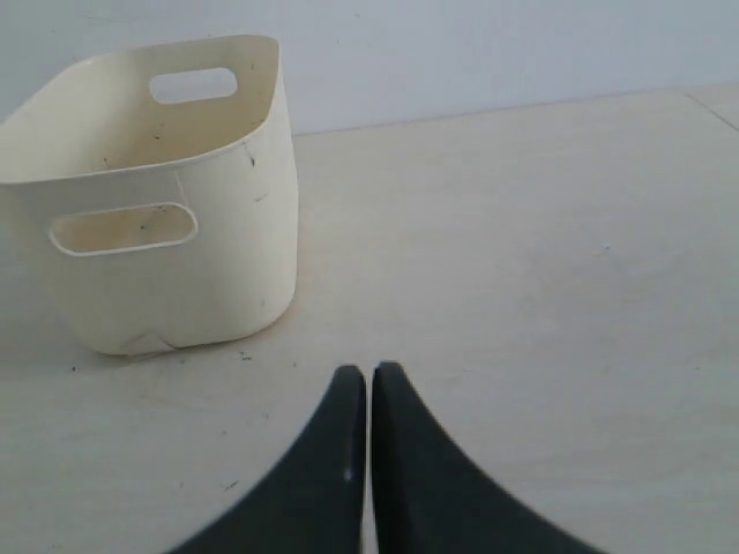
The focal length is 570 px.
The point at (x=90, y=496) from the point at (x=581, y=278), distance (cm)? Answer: 34 cm
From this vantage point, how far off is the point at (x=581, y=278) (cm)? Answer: 41 cm
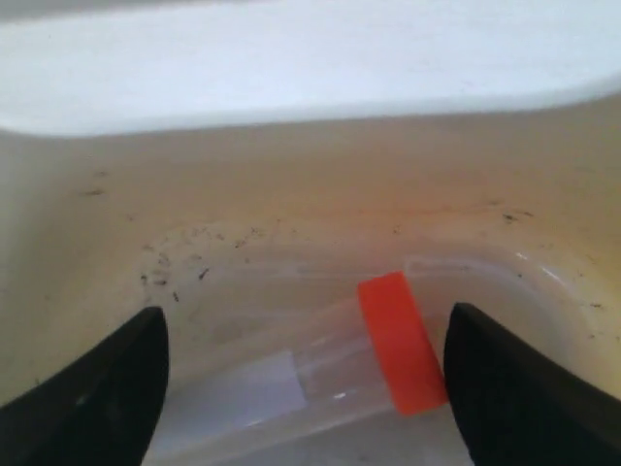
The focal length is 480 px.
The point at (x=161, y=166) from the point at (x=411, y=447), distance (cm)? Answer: 11 cm
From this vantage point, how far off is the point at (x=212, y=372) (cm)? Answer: 15 cm
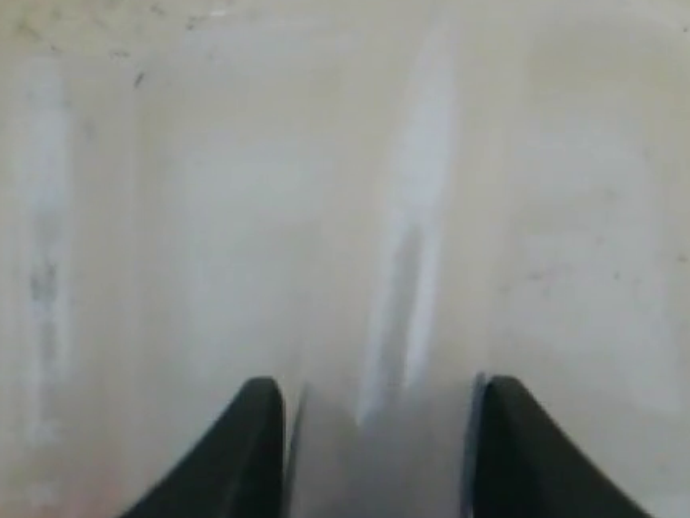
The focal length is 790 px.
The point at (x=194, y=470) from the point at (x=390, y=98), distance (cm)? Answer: 7 cm
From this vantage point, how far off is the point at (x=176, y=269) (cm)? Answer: 14 cm
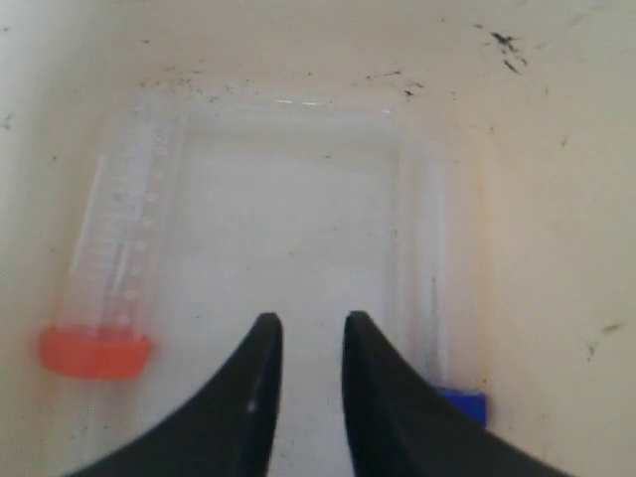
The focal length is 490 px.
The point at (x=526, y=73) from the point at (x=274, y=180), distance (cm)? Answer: 10 cm
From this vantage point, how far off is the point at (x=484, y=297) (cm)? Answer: 20 cm
